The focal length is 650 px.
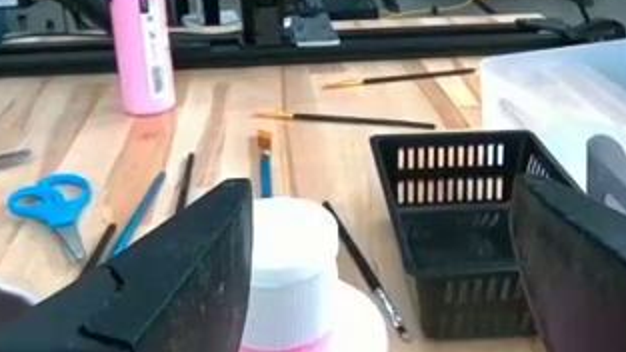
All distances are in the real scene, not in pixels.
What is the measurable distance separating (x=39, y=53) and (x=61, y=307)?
0.770 metres

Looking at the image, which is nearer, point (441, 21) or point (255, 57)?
point (255, 57)

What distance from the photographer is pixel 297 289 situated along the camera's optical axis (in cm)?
14.1

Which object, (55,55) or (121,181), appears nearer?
(121,181)

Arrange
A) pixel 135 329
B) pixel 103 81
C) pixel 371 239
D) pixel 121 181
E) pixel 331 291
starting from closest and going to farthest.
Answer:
pixel 135 329
pixel 331 291
pixel 371 239
pixel 121 181
pixel 103 81

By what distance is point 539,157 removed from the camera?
423 mm

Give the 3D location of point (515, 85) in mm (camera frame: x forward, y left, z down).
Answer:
(499, -158, -71)

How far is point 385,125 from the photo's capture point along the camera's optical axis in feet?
1.942

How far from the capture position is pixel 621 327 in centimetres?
7.6

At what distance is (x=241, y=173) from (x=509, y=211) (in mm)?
203

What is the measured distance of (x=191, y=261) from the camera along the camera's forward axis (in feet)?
0.252

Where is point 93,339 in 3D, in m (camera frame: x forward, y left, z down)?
(0.061, 0.020, 0.014)

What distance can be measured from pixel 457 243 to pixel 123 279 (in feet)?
1.225

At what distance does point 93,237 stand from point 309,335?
12.77 inches

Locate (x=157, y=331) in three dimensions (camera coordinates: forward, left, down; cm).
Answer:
(6.5, 1.5, 1.5)

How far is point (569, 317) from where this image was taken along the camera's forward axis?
3.49 inches

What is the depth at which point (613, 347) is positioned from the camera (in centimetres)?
7.8

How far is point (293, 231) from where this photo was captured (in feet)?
0.469

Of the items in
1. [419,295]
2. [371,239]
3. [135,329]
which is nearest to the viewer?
[135,329]

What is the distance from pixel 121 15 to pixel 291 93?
0.185 m

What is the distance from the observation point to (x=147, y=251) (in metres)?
0.080

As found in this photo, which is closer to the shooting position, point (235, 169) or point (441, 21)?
point (235, 169)

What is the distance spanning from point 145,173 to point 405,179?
20.6 centimetres
